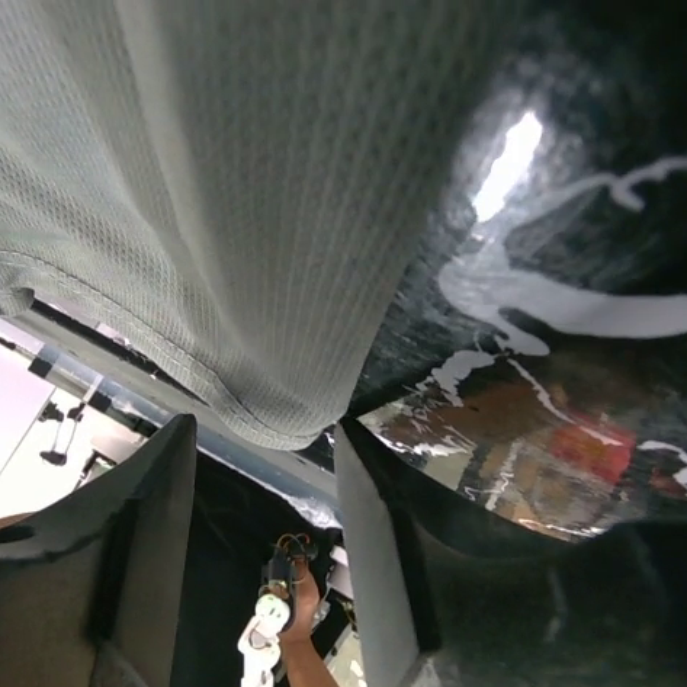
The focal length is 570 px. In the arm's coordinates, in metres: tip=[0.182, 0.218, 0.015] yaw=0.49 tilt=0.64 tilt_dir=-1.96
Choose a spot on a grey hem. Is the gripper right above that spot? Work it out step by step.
Grey hem: pixel (279, 392)
Where the gripper would land: (281, 396)
Gap right in the image: about 0.003 m
Gap up in the image: about 0.036 m
Image right, in the arm's axes = (cos(yaw), sin(yaw)) = (cos(0.49), sin(0.49)) = (0.882, 0.471)
Image up, in the arm's axes = (-sin(yaw), cos(yaw)) = (-0.471, 0.882)
Move = gap right * image right + gap up * image up = 0.003 * (0.882, 0.471) + 0.036 * (-0.471, 0.882) = (-0.014, 0.033) m
Target = tip + move = (0.182, 0.218) + (-0.014, 0.033) = (0.168, 0.251) m
Distance to move = sqrt((-0.014)^2 + 0.033^2) = 0.036 m
Lined up (within 0.02 m)? 0.036 >= 0.02, so no
